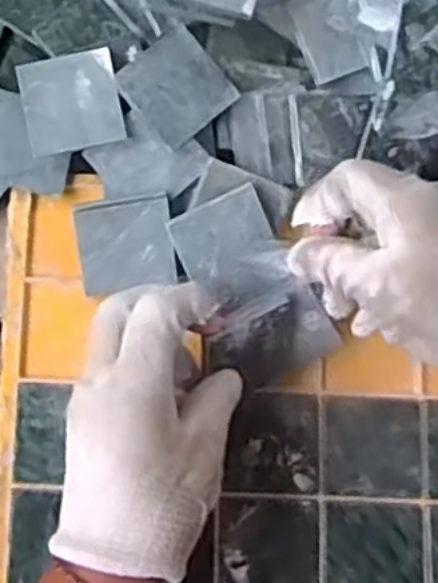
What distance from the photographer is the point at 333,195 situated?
1.336ft

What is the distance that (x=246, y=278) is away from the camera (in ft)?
1.411

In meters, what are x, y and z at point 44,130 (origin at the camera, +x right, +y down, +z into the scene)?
(-0.090, -0.083, 0.439)

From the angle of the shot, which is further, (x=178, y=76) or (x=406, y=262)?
(x=178, y=76)

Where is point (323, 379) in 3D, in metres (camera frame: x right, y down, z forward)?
(0.053, 0.045, 0.466)

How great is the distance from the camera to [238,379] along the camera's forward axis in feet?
1.349

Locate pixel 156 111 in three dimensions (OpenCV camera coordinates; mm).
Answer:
(-32, -92, 437)

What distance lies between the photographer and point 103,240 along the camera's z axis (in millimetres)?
446

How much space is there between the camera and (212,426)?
38.6cm

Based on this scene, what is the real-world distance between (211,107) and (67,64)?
3.06 inches

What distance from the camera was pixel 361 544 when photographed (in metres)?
0.453

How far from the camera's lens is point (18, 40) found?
1.535ft

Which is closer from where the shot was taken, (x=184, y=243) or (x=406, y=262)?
(x=406, y=262)

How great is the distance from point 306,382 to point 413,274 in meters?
0.112

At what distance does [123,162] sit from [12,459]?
0.537 feet

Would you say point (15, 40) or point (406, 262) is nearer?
point (406, 262)

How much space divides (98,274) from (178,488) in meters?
0.138

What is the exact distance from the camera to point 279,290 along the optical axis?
424 millimetres

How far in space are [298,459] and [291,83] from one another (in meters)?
0.201

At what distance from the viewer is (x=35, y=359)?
18.07 inches

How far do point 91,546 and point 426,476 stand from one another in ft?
0.624
